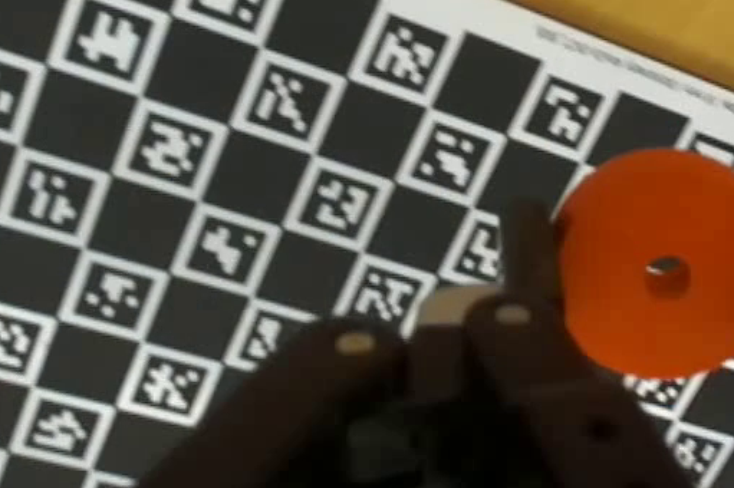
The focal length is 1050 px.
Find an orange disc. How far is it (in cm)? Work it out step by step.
Position in the image: (667, 231)
Edge pixels: (663, 149), (677, 376)
Span in pixels = sqrt((677 - 663)^2 + (376 - 149)^2) = 227 px
Real span ≈ 3.5 cm
Distance = focal length * real span / span in pixels = 1050 * 3.5 / 227 = 16.2 cm
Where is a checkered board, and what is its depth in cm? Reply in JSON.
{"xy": [79, 127], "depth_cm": 22.9}
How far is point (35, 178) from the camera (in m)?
0.232
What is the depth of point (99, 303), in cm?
24.6
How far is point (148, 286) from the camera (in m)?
0.246
